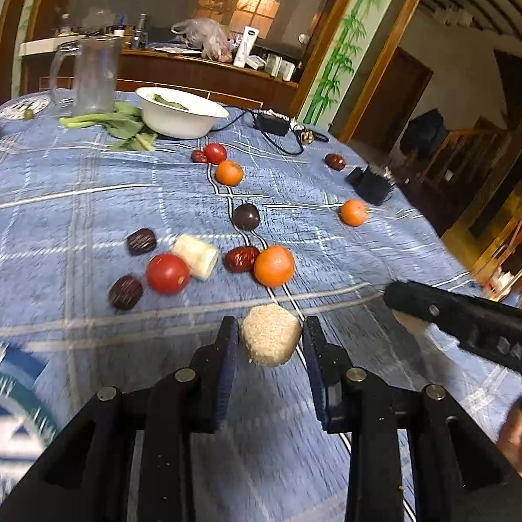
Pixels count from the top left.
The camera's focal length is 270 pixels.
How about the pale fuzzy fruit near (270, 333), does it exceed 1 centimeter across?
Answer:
yep
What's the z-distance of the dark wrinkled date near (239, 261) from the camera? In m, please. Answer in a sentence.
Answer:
From the viewpoint of this photo, the dark wrinkled date near (239, 261) is 0.209 meters away.
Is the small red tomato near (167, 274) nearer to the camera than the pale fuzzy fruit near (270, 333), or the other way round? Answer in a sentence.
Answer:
Of the small red tomato near (167, 274) and the pale fuzzy fruit near (270, 333), the one nearer the lens is the pale fuzzy fruit.
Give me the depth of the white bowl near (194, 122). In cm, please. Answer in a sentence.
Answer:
From the lens, the white bowl near (194, 122) is about 32.9 centimeters away.
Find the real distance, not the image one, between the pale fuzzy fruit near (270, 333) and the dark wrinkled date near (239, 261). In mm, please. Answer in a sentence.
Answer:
The 3D distance between the pale fuzzy fruit near (270, 333) and the dark wrinkled date near (239, 261) comes to 104 millimeters.
